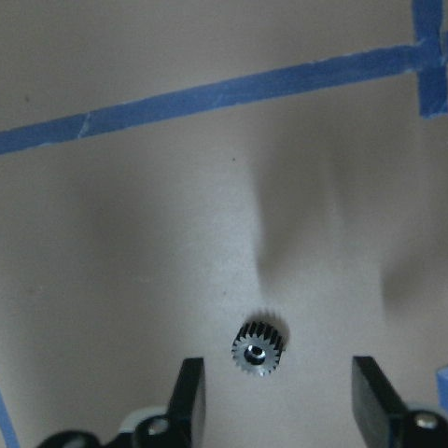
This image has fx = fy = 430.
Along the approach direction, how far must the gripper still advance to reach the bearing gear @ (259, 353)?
0.034 meters along the approach axis.
